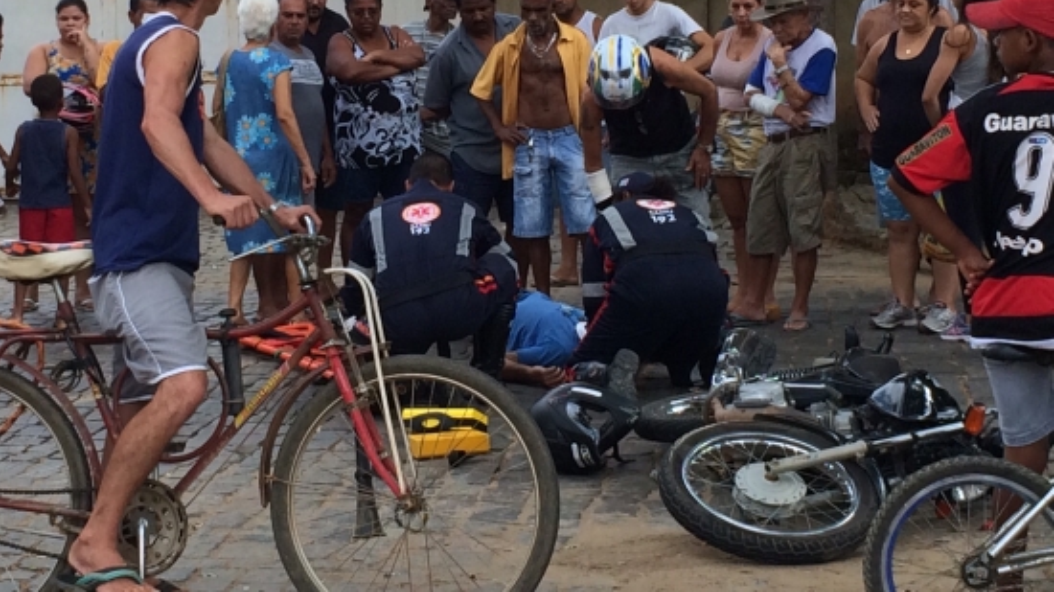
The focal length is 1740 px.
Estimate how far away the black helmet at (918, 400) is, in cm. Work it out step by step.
Opposite edges: (867, 404), (951, 395)
Actual size ≈ 27.6 cm
Size in pixels = √((951 - 867)² + (404 - 395)²) = 84 px
Depth = focal length × actual size / size in pixels = 1740 × 27.6 / 84 = 571.7 cm
